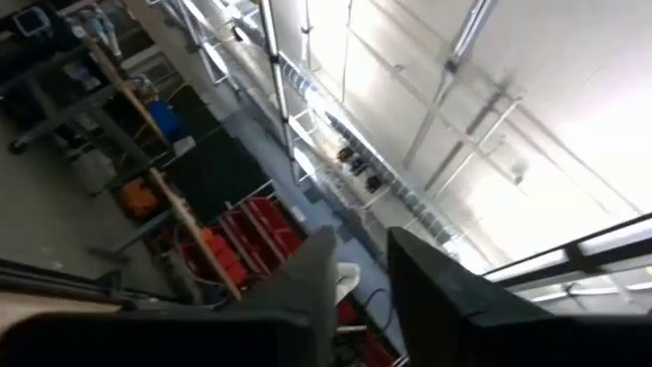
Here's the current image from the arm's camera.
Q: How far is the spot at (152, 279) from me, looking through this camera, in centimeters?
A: 368.9 centimeters
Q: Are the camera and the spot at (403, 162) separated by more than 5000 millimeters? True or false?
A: false
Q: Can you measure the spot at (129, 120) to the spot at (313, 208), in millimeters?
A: 2399 millimeters
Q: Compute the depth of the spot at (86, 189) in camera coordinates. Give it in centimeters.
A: 377.5 centimeters
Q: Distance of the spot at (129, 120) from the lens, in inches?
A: 143.9 inches
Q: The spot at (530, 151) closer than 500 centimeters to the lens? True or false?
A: true
